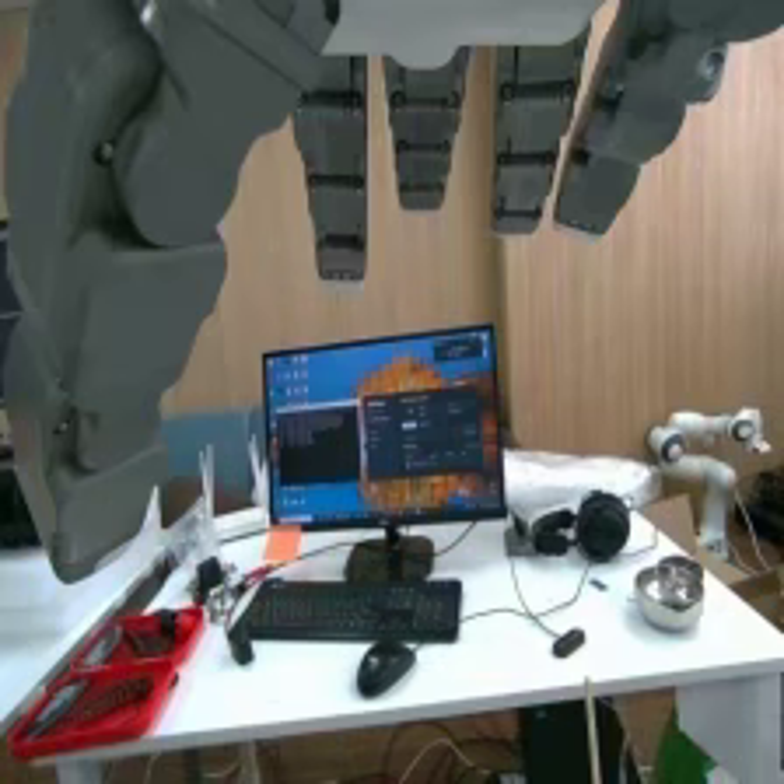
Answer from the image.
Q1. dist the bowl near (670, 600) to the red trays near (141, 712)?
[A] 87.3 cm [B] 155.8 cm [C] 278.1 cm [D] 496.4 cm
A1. A

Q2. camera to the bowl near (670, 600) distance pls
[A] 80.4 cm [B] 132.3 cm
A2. A

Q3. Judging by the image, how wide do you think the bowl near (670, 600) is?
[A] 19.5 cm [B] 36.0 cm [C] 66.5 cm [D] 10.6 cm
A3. D

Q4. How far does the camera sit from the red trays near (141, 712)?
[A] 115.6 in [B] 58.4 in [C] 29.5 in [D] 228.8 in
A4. C

